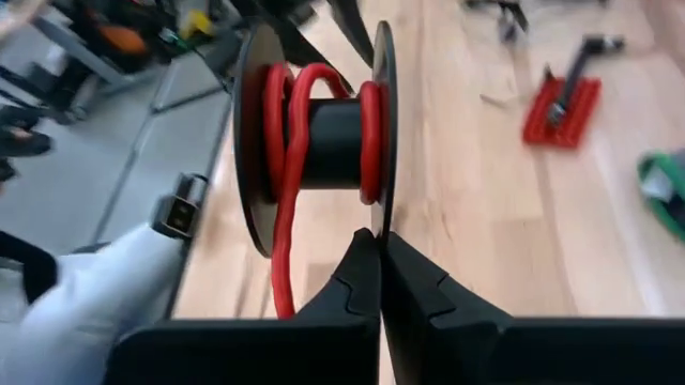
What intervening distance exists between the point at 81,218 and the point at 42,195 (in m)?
0.80

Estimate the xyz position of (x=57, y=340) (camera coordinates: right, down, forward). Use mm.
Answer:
(-441, 236, 534)

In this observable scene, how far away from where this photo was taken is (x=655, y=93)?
0.28 meters

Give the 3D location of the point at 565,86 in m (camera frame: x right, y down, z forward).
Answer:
(0.195, -0.089, 0.298)

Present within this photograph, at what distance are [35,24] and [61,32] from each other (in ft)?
0.45

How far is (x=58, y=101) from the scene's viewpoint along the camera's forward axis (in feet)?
9.52

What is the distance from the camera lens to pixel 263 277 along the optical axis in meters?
0.38

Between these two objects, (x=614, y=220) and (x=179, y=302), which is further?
(x=179, y=302)

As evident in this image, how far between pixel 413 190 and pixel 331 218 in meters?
0.09

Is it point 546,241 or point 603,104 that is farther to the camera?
point 603,104

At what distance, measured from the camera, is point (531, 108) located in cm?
30.7

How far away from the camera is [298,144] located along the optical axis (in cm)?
9.8

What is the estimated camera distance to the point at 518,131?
1.047 feet

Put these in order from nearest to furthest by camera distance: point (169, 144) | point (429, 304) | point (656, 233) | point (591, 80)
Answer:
point (429, 304)
point (656, 233)
point (591, 80)
point (169, 144)

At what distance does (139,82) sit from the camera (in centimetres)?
286.2

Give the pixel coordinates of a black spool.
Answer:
[311,139]

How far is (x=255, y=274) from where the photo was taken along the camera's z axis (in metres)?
0.38

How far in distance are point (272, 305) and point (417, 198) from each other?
0.18 m
